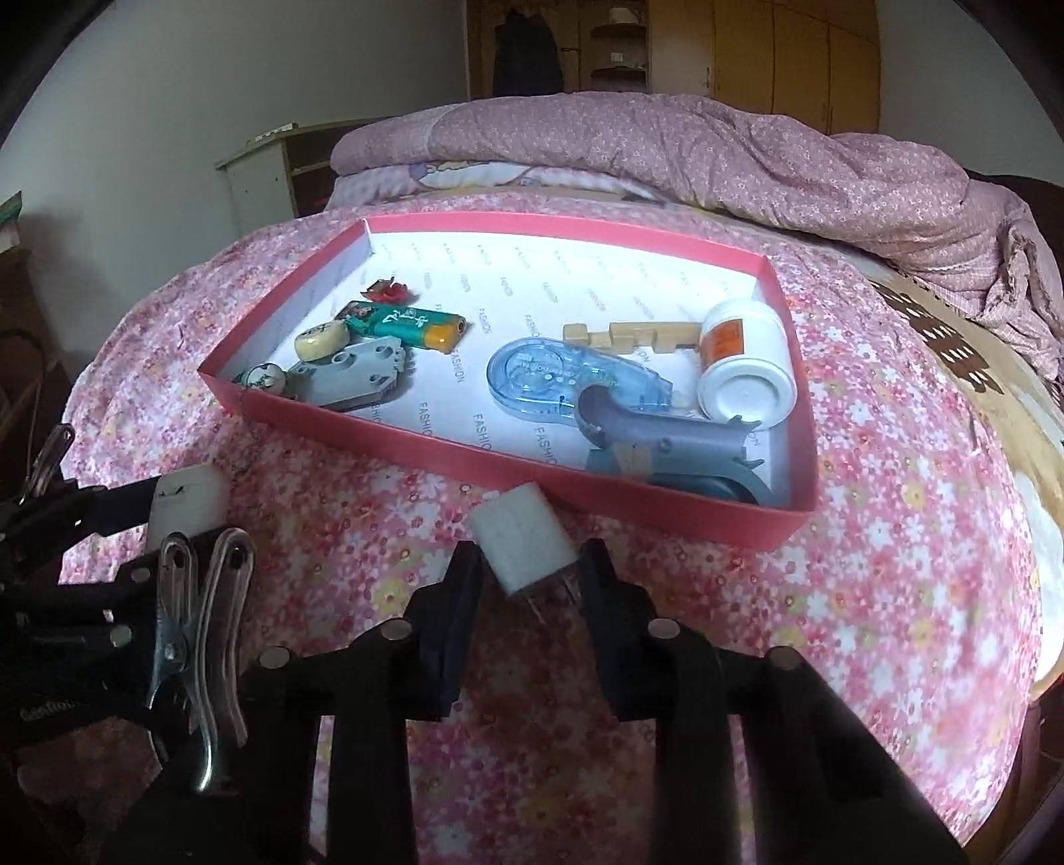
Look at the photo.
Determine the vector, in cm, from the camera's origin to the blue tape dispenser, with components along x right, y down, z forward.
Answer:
[1.3, -2.7, 16.3]
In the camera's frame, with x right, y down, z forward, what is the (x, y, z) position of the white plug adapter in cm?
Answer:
[-0.3, 2.8, 11.4]
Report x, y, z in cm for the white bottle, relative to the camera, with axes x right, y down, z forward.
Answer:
[7.7, -2.8, 13.2]
